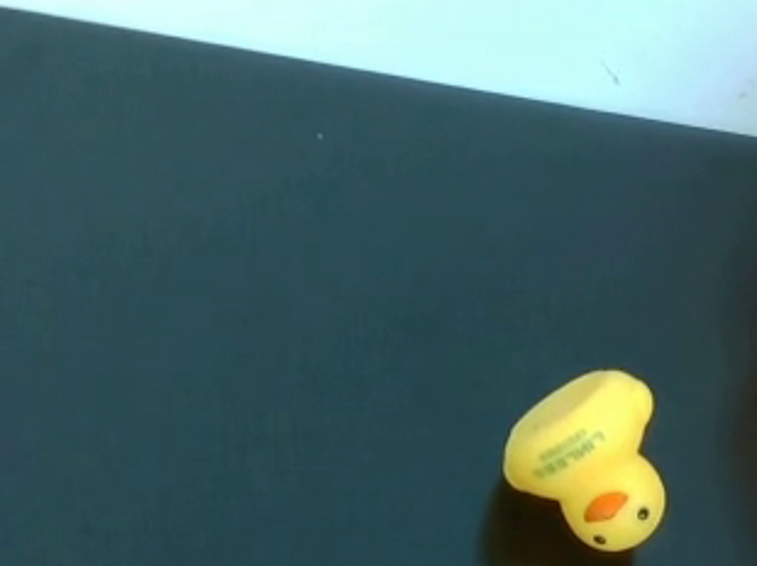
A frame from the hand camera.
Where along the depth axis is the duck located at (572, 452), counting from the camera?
16.6 in
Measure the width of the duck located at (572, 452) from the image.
1.9 in
